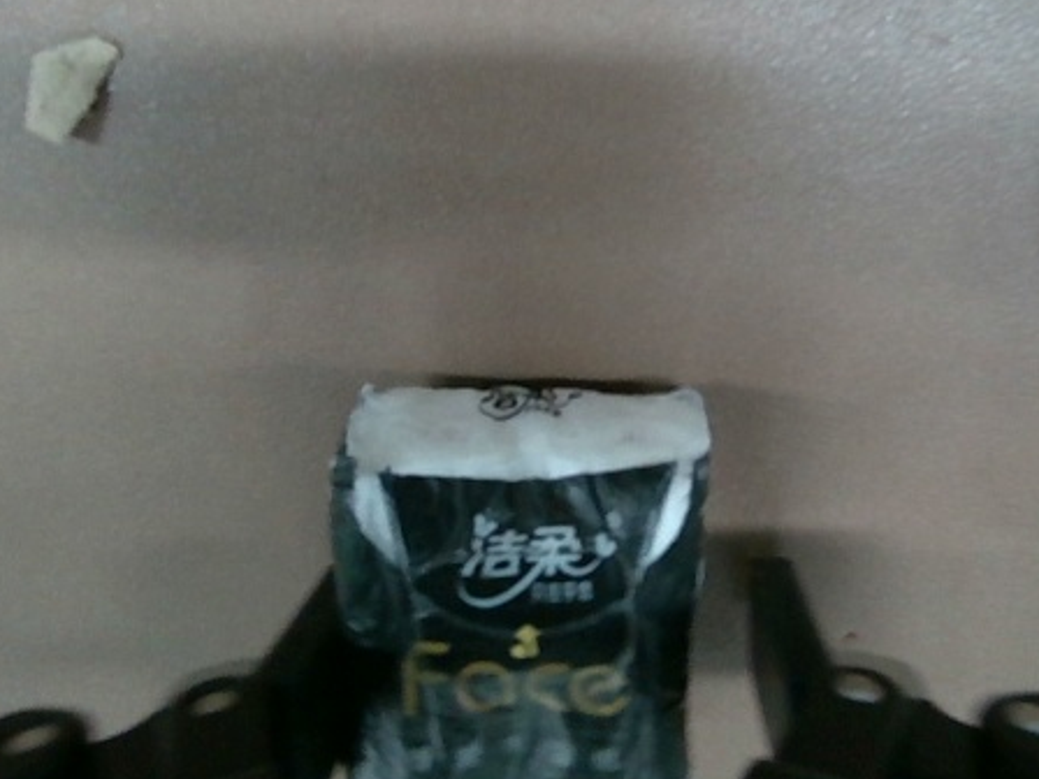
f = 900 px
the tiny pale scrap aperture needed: 0.4 inches
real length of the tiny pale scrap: 0.7 inches
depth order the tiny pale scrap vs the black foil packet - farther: The tiny pale scrap
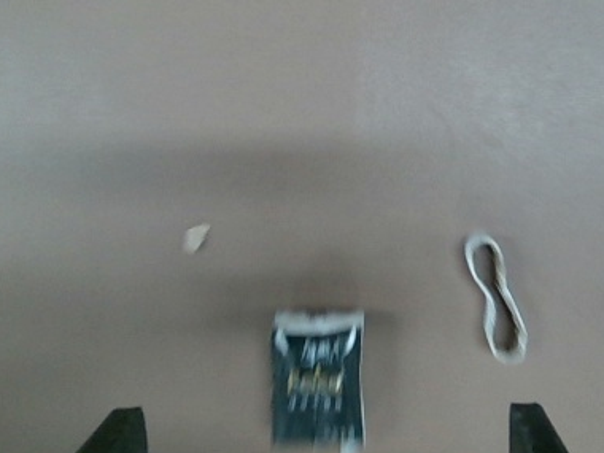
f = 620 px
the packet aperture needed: 2.0 inches
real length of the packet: 3.0 inches
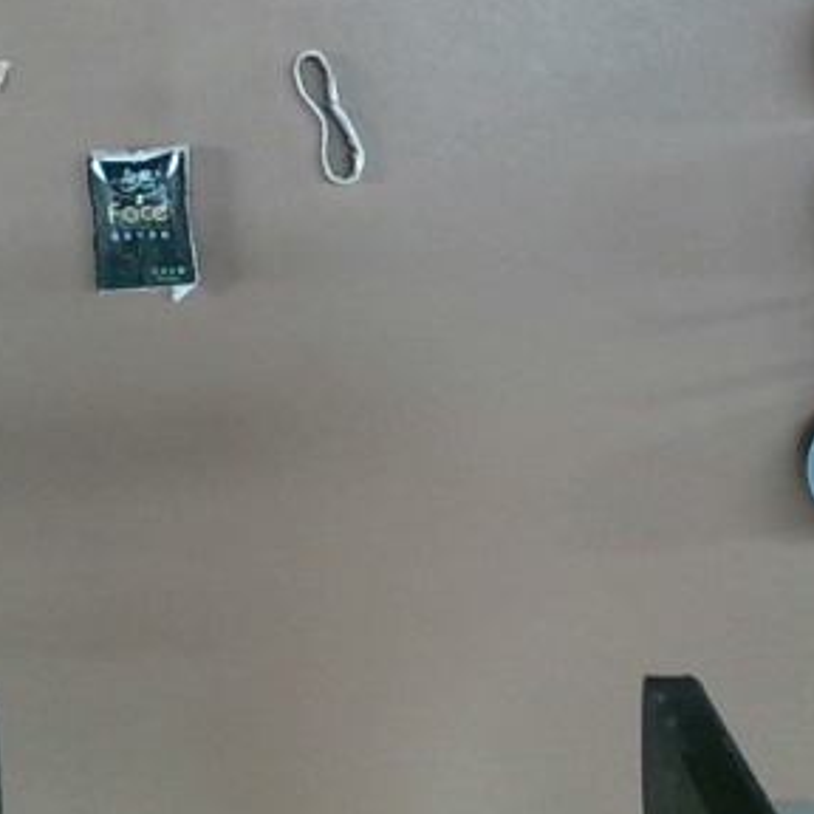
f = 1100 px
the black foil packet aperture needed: 2.1 inches
